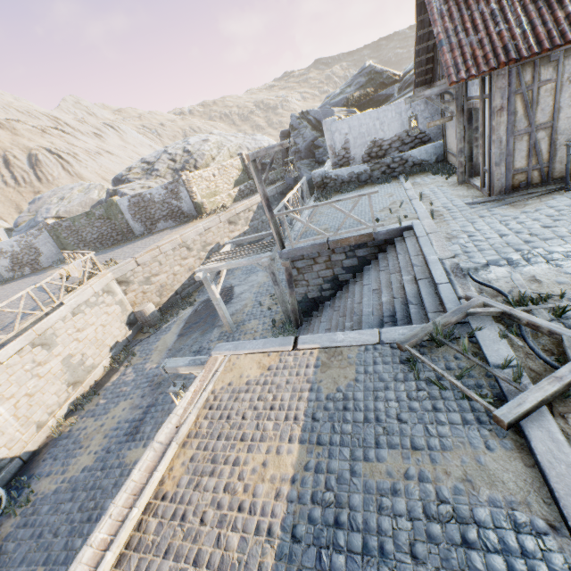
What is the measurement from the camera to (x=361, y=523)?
249 centimetres

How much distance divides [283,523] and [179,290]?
16011mm

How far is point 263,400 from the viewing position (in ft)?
13.3

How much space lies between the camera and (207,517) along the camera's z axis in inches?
115

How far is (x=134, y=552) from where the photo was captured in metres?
2.84

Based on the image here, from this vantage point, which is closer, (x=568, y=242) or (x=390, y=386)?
(x=390, y=386)

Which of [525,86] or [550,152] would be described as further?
[550,152]

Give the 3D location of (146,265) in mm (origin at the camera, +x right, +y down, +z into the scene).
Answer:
(-7635, -1105, 15711)

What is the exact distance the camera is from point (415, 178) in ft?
39.0

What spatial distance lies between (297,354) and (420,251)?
4084 millimetres

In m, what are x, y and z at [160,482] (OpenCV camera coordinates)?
(-1.51, 2.36, 3.43)

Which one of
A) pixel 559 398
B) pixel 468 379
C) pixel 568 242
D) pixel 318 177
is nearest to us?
pixel 559 398

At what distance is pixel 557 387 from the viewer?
275cm

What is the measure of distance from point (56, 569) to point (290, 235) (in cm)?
950

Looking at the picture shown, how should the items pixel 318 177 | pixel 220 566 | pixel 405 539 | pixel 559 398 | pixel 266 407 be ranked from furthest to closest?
pixel 318 177, pixel 266 407, pixel 559 398, pixel 220 566, pixel 405 539

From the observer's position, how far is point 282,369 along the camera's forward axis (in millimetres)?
4465

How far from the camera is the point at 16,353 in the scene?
9.71m

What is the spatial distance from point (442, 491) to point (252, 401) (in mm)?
2432

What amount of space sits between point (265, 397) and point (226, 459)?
916 mm

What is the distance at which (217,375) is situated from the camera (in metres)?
4.78

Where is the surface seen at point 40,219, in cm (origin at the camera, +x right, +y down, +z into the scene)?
(-2075, -556, 2419)

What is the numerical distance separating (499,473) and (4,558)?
414 inches

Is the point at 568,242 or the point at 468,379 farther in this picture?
the point at 568,242
